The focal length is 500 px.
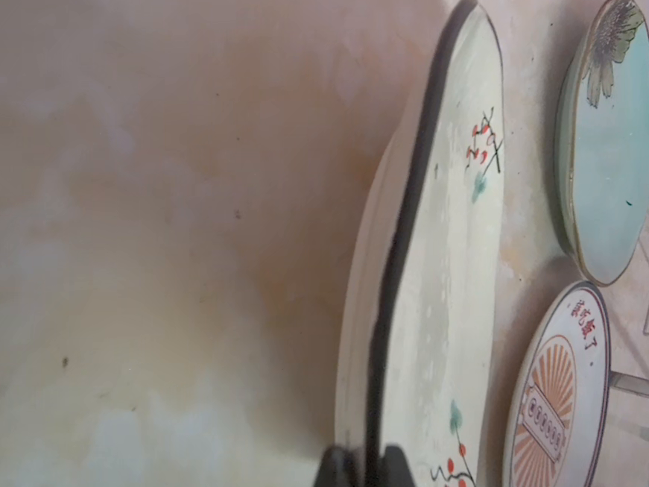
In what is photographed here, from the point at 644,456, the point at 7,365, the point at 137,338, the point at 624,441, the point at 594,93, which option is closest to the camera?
the point at 7,365

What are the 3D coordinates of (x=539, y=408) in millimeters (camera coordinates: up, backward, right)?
(-102, -338, 145)

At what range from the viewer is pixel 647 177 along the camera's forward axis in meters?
0.417

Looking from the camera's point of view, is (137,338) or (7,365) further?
(137,338)

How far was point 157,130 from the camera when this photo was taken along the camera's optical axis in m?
0.137

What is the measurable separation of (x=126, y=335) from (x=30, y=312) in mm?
24

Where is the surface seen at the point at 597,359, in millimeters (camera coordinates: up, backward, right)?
(-86, -396, 220)

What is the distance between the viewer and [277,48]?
15.9 centimetres

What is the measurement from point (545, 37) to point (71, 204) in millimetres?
285

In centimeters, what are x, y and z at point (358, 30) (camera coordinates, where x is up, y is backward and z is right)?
(7.6, -18.4, 1.3)

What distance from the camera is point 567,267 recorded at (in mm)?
365

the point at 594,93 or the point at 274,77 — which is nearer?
the point at 274,77

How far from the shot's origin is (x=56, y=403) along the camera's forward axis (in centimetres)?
13.1

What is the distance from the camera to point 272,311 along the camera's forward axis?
6.84 inches

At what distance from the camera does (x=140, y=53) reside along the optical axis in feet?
0.429

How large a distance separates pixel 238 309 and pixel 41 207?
0.208 ft

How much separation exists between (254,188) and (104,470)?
0.269 ft

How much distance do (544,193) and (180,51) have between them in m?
0.262

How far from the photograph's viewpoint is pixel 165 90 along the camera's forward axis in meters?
0.137

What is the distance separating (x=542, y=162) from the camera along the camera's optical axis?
314 millimetres

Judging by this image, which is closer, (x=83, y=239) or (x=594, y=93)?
(x=83, y=239)

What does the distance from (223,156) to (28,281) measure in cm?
5.8

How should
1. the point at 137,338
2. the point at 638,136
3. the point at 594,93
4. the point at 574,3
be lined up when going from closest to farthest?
1. the point at 137,338
2. the point at 574,3
3. the point at 594,93
4. the point at 638,136
